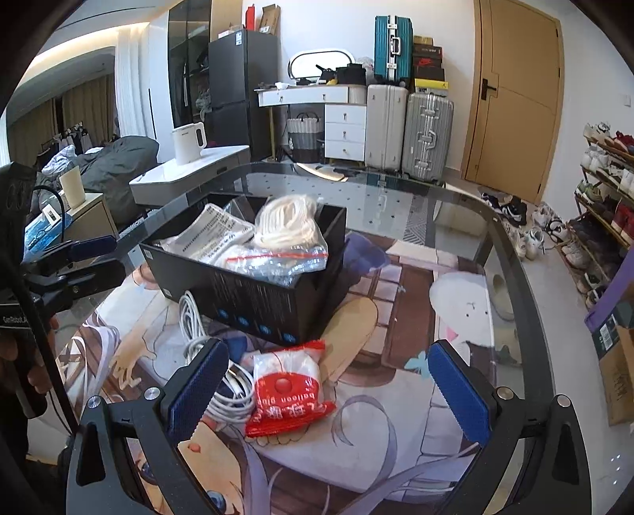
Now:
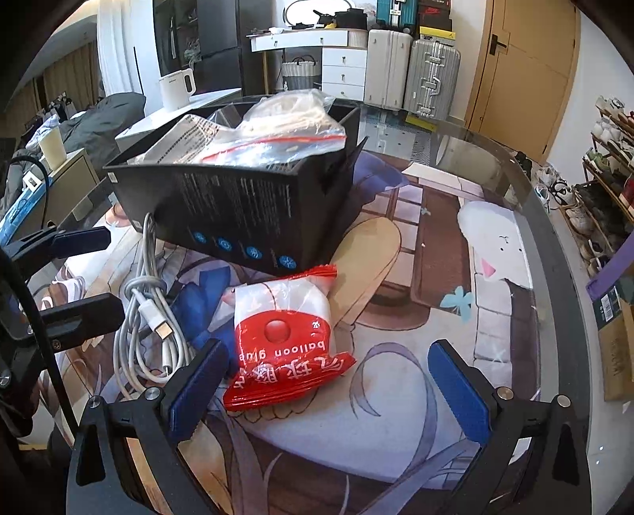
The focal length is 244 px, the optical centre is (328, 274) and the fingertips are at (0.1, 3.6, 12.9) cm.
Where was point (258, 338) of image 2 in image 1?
[270, 390]
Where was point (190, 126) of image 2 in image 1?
[211, 217]
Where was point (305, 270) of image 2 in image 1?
[303, 343]
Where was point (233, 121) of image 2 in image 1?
[246, 212]
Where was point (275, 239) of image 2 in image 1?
[280, 323]
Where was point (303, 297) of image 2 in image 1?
[301, 363]
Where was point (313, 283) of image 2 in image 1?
[308, 354]
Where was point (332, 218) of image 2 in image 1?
[325, 298]
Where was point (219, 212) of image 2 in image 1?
[241, 301]
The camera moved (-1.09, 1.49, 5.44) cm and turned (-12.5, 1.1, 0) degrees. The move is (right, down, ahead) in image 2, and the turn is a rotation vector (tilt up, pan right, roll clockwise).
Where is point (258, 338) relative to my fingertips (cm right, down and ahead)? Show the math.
Same point in image 1: (270, 390)
Lens distortion: too large to triangulate
Estimated depth ≈ 9.9 cm
Right of the camera ≈ -3.0 cm
Down from the camera ≈ 2.8 cm
Offset = (right, down, depth) − fingertips = (-3.0, 2.8, 9.9) − (0.1, 3.6, 12.9) = (-3.1, -0.8, -3.0) cm
Between the fingers? maybe
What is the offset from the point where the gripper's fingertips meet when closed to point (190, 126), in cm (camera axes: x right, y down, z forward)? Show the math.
Same point in image 1: (211, 217)
Lens distortion: too large to triangulate
Estimated depth ≈ 14.0 cm
Right of the camera ≈ -10.8 cm
Down from the camera ≈ -11.5 cm
Offset = (right, down, depth) − fingertips = (-10.8, -11.5, 14.0) − (0.1, 3.6, 12.9) = (-10.9, -15.1, 1.1) cm
Between the fingers? no
